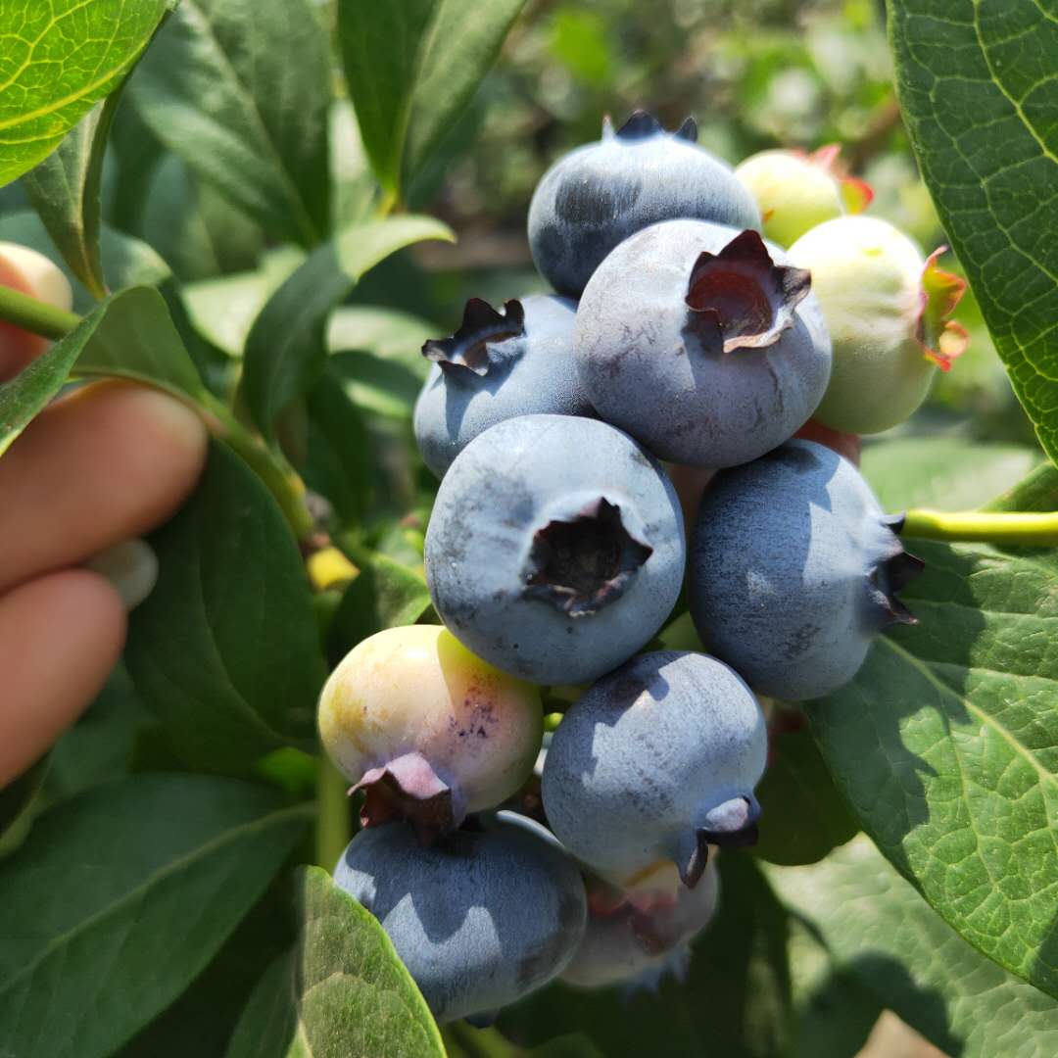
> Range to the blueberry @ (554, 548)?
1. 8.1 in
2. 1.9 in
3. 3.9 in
3. 3.9 in
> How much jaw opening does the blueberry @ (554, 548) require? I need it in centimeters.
1.6 cm
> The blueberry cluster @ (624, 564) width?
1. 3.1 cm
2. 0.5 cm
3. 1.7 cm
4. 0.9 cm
1. 3.1 cm
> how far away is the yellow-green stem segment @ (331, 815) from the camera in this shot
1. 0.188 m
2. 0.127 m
2. 0.127 m
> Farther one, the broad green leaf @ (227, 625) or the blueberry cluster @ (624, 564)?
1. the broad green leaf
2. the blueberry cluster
1. the broad green leaf
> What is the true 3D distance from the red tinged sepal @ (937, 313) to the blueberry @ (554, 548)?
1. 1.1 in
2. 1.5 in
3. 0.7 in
2. 1.5 in
